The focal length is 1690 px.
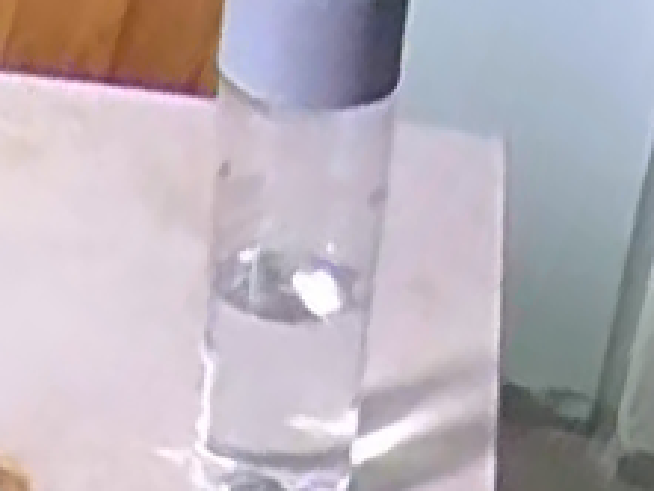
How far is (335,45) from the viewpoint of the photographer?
1.625 feet

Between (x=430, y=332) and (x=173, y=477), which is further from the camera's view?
(x=430, y=332)

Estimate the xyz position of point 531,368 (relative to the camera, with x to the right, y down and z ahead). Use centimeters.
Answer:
(20.8, 12.5, 173.4)

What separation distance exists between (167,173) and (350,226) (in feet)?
0.833

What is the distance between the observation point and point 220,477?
1.931ft

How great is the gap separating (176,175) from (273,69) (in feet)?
0.937

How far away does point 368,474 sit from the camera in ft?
1.970

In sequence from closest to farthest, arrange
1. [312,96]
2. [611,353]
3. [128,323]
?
[312,96] < [128,323] < [611,353]

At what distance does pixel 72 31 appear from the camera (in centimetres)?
157.1

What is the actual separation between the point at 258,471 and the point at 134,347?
0.380ft

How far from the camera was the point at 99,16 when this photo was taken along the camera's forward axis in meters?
1.565

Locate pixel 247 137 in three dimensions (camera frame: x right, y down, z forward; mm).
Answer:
(-25, -34, 538)

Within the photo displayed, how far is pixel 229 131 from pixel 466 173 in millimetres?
280

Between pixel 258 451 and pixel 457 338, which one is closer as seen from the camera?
pixel 258 451

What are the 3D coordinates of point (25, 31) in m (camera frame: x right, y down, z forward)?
(-0.280, -0.199, 1.570)

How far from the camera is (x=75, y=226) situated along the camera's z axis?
72.3 cm

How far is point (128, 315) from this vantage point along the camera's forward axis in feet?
2.296

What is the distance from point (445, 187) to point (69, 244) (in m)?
0.173

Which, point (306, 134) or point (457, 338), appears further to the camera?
point (457, 338)

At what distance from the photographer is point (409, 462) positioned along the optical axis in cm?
59.9

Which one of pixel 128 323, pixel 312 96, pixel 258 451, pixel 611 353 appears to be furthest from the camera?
pixel 611 353

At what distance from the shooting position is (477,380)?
0.679 metres
